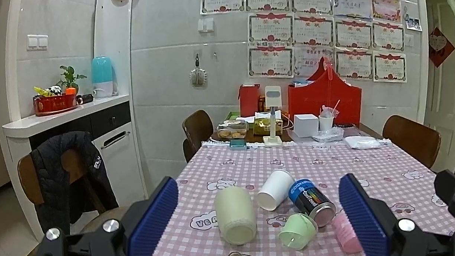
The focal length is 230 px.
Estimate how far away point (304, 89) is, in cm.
120.1
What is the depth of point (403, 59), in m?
1.32
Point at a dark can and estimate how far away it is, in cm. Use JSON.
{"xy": [311, 197], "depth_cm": 43.6}
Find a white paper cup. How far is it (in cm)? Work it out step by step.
Position in the image: (275, 189)
Opposite edges: (264, 182), (286, 198)
Apparent span = sqrt((286 - 264)^2 + (198 - 182)^2) = 27 px
Real span ≈ 6.2 cm
Distance = focal length * real span / apparent span = 230 * 6.2 / 27 = 52.8 cm
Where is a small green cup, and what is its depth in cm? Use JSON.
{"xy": [298, 231], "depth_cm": 35.5}
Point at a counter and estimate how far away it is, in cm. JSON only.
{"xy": [385, 165], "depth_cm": 68.6}
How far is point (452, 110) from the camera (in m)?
1.68
